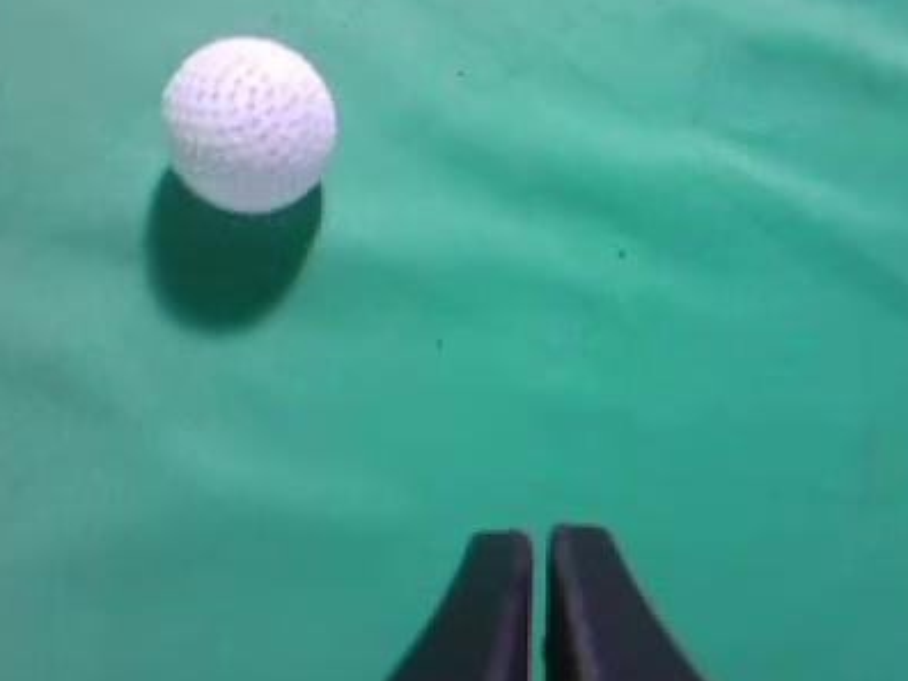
Input: Planning a pinch grasp on the white dimpled ball at [248, 106]: how wide is it in meters? Format: JSON
Output: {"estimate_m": 0.04}
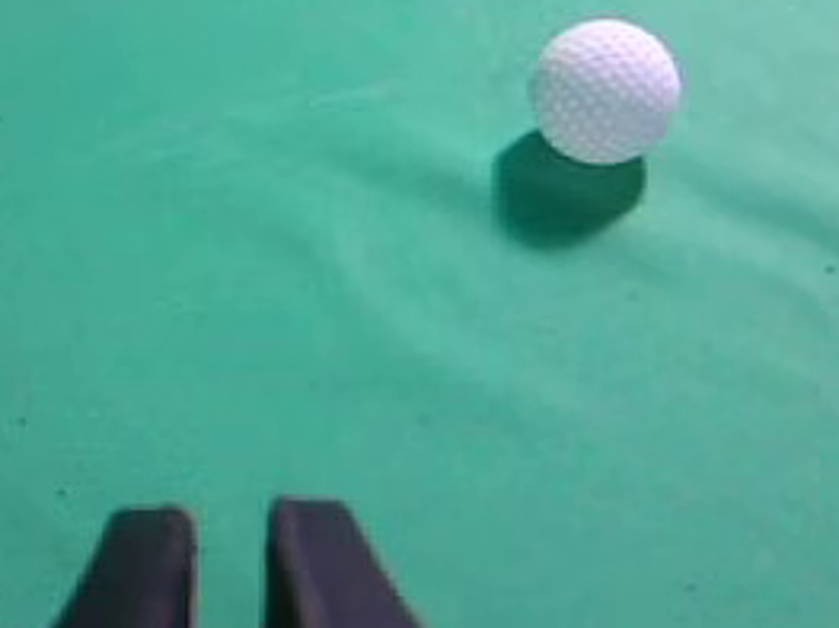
Input: Planning a pinch grasp on the ball at [607, 81]: how wide is it in meters? Format: JSON
Output: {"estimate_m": 0.04}
